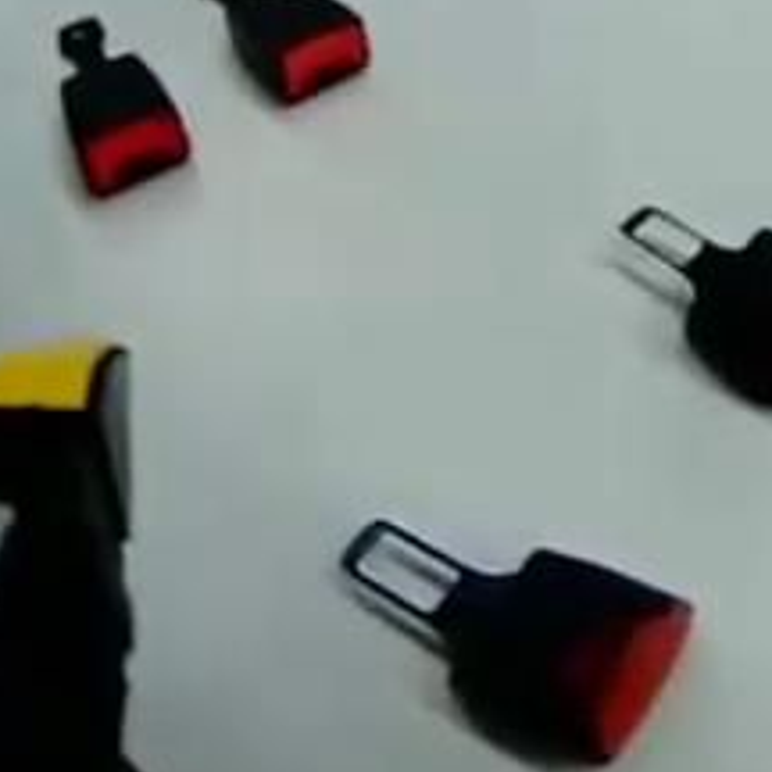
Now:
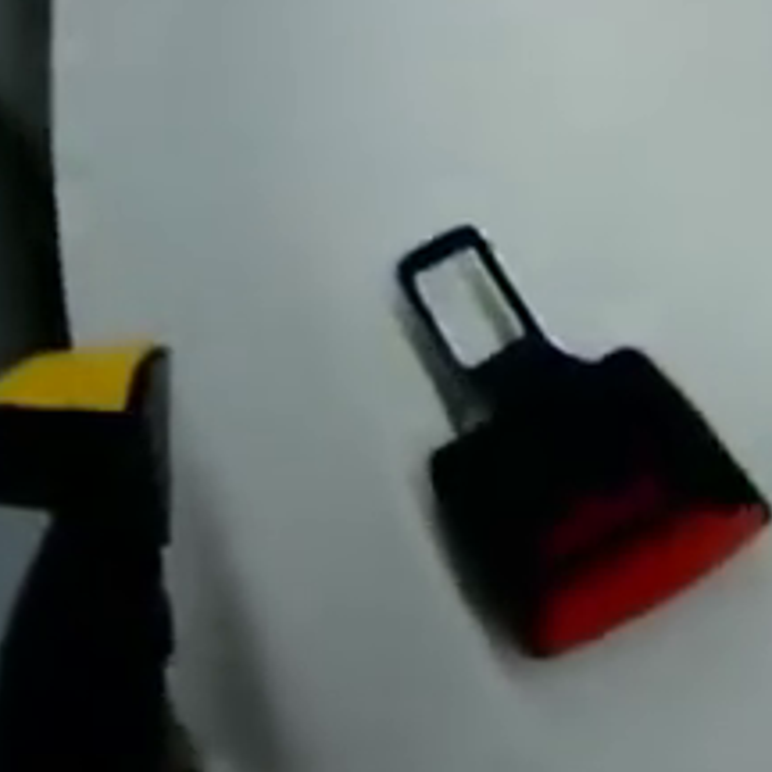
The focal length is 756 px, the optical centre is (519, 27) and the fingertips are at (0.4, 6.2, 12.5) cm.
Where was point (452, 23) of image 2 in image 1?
[274, 371]
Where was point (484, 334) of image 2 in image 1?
[428, 587]
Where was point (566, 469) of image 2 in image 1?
[547, 637]
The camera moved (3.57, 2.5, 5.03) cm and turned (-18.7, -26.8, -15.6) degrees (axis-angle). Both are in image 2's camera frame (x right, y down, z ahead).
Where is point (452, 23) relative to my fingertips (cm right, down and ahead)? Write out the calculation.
Same point in image 1: (274, 371)
Lens distortion: too large to triangulate
Depth by eye ≈ 21.2 cm
Right of the camera = (x - centre x) * depth / focal length = (452 - 519) * 21.2 / 756 = -1.9 cm
Down from the camera = (y - centre y) * depth / focal length = (23 - 27) * 21.2 / 756 = -0.1 cm
Offset = (right, down, depth) - fingertips = (-1.9, -0.1, 21.2) - (0.4, 6.2, 12.5) = (-2.3, -6.3, 8.7) cm
Between the fingers? no
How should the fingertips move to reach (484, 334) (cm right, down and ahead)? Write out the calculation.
Same point in image 1: (428, 587)
Lens distortion: too large to triangulate
Depth by eye ≈ 15.5 cm
Right of the camera ≈ -0.8 cm
Down from the camera ≈ 6.7 cm
Offset = (right, down, depth) - fingertips = (-0.8, 6.7, 15.5) - (0.4, 6.2, 12.5) = (-1.2, 0.5, 3.0) cm
Between the fingers? no
